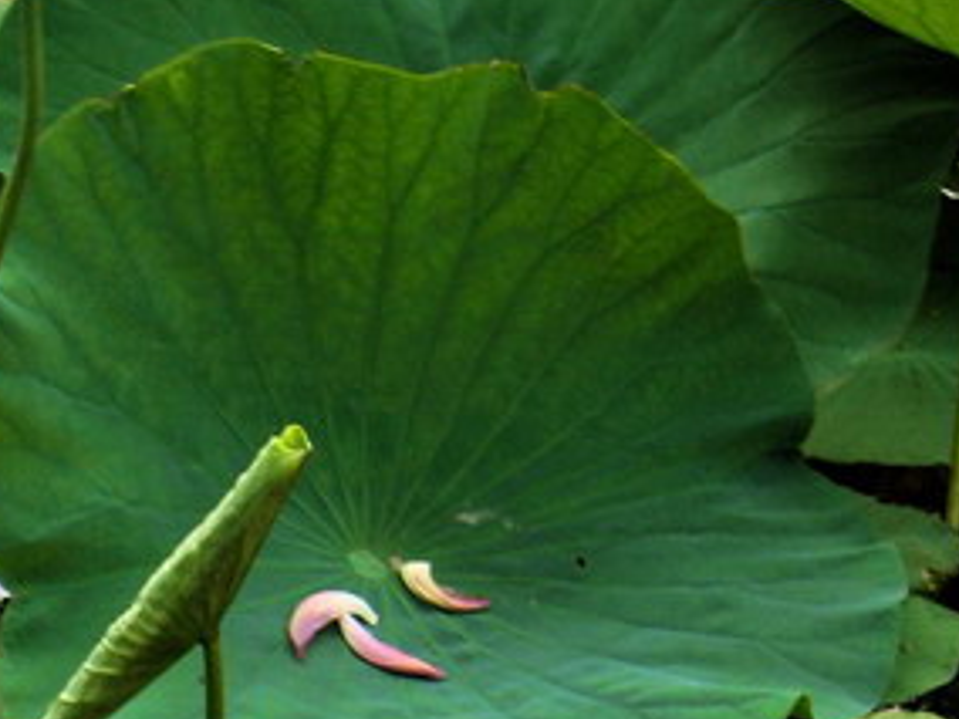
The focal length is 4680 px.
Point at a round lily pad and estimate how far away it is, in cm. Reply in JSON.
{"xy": [440, 450], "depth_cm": 210.0}
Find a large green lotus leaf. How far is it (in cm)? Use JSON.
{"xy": [552, 8], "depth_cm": 227.7}
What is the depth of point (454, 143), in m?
2.093
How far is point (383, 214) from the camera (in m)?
2.103
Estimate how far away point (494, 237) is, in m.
2.101
